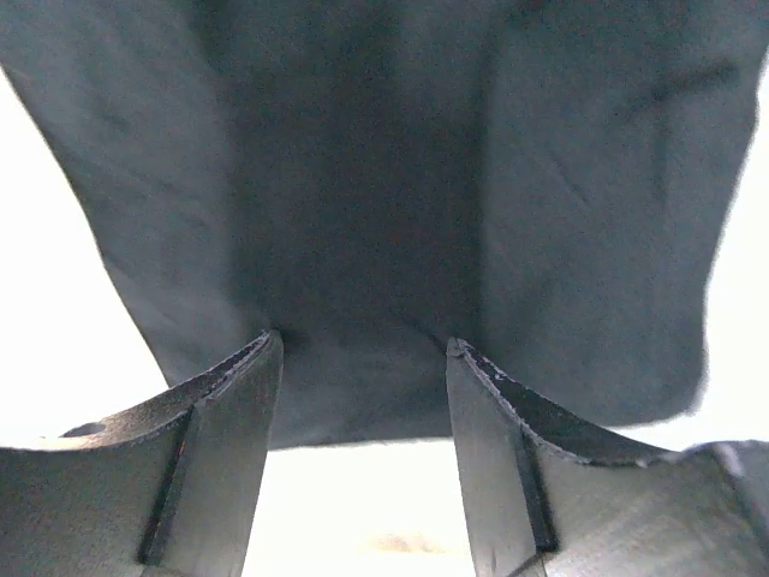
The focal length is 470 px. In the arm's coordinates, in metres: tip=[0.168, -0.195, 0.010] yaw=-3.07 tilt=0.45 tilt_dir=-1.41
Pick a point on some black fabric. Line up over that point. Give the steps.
Black fabric: pixel (375, 179)
Spot straight below the gripper: (364, 347)
Offset right in the image ≈ 0.005 m
Offset up in the image ≈ 0.053 m
Image right, in the arm's axes = (cos(yaw), sin(yaw)) = (cos(-3.07), sin(-3.07)) = (-0.997, -0.072)
Image up, in the arm's axes = (-sin(yaw), cos(yaw)) = (0.072, -0.997)
Move = offset right × image right + offset up × image up = 0.005 × (-0.997, -0.072) + 0.053 × (0.072, -0.997) = (-0.001, -0.053) m
Goal = tip + move = (0.168, -0.195) + (-0.001, -0.053) = (0.167, -0.248) m
Distance to move = √((-0.001)² + (-0.053)²) = 0.053 m
Lined up already (within 0.02 m)? 0.053 ≥ 0.02, so no
